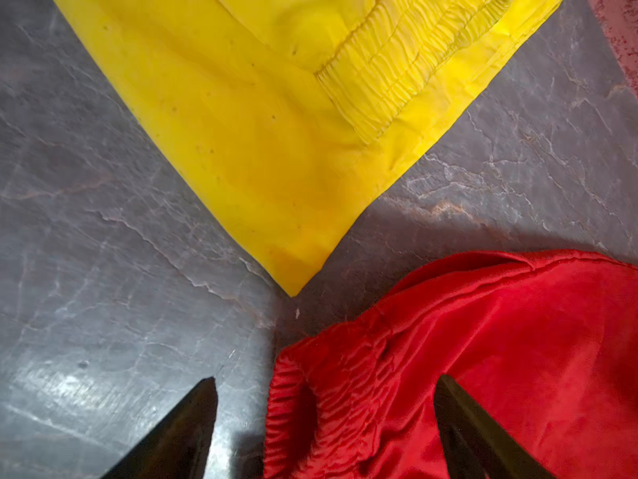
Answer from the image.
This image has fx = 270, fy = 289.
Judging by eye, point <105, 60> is eleven centimetres from the camera.
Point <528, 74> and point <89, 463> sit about thirty-nine centimetres from each other.
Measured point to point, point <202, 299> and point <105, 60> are eleven centimetres apart.
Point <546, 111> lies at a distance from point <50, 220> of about thirty-six centimetres.
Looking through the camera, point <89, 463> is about thirteen centimetres away.
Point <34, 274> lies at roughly twelve centimetres from the camera.
